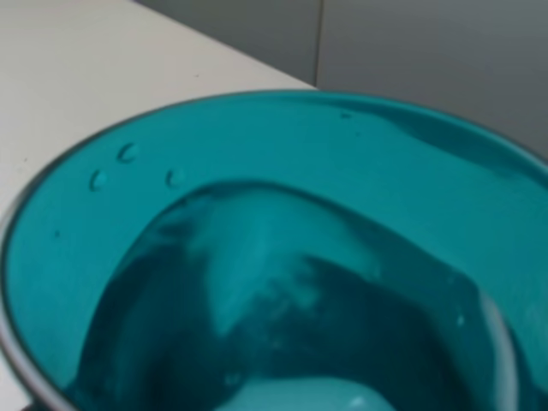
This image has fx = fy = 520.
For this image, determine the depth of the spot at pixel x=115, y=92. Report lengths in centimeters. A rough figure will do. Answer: 32cm
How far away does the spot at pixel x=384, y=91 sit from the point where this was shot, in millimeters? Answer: 442mm
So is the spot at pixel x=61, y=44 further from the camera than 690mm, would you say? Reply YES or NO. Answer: NO
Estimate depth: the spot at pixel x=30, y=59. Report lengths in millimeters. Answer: 355mm
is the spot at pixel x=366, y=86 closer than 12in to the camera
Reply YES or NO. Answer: NO
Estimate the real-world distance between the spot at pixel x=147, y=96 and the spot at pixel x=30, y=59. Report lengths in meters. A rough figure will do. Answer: 0.10m
